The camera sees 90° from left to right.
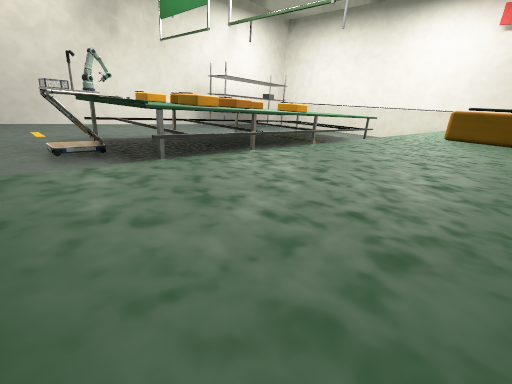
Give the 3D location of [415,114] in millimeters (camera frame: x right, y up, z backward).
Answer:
(6436, 3127, -10368)

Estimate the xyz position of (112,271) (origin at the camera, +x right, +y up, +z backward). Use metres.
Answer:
(-0.125, -0.069, -0.224)

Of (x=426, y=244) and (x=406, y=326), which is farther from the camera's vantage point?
(x=426, y=244)

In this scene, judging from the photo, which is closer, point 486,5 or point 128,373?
point 128,373

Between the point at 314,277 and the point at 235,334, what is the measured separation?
0.10 meters

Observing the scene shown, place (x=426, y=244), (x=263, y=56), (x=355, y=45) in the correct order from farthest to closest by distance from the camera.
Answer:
1. (x=263, y=56)
2. (x=355, y=45)
3. (x=426, y=244)

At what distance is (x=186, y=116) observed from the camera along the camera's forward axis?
10.78 metres

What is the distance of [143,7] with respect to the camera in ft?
28.14

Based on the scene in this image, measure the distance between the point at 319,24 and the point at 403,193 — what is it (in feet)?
48.71

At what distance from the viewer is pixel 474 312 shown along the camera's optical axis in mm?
207

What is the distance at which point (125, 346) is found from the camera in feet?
0.52

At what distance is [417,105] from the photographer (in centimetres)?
1043.7

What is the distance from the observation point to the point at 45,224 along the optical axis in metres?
0.29

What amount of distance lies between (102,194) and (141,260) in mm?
209

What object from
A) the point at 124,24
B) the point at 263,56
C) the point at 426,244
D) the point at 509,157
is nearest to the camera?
the point at 426,244

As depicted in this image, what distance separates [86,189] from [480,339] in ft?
1.64

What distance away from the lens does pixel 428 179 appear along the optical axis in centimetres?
65.0

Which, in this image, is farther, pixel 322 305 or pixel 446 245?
pixel 446 245

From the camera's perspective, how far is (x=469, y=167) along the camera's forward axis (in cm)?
86.5

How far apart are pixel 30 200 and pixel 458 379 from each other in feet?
1.60

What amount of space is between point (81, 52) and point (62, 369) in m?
10.10

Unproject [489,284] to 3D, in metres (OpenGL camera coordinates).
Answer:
(0.222, -0.088, -0.244)

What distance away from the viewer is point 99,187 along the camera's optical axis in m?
0.42
